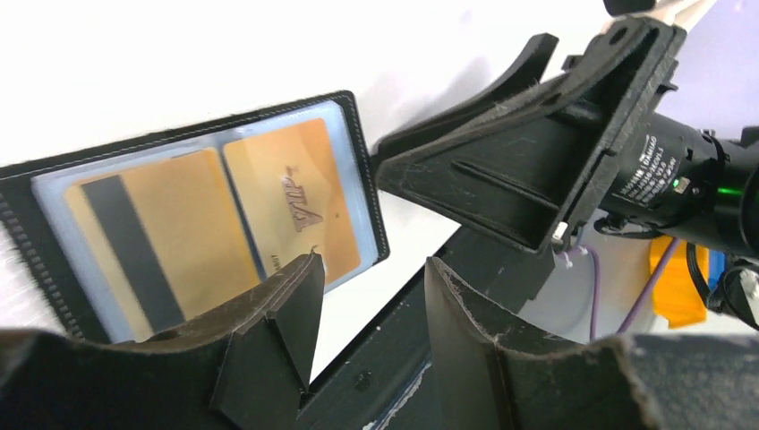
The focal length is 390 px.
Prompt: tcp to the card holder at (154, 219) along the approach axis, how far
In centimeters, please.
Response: 1.5 centimeters

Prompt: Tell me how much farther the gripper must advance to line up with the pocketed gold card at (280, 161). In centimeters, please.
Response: 6.0 centimeters

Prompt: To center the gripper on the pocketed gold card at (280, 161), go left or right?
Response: left

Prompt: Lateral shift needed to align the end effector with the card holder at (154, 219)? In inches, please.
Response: 3.5 inches left

